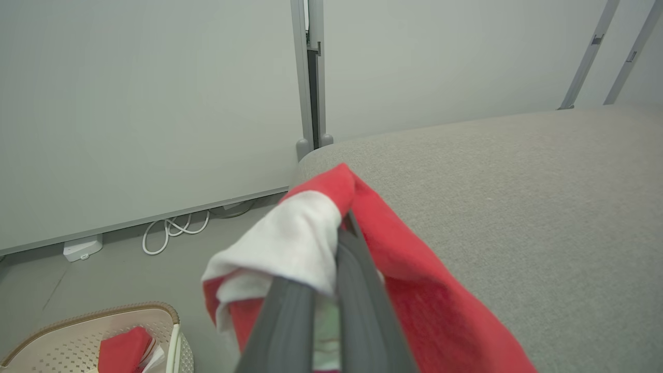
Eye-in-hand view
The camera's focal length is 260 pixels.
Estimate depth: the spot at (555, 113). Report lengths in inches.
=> 22.7 inches
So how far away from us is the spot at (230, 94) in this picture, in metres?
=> 0.631 metres
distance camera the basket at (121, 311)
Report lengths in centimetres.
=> 43.4 centimetres
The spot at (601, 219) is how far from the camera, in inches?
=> 11.1 inches
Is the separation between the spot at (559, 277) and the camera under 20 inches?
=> Yes
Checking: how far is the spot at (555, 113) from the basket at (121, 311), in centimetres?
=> 99.4 centimetres
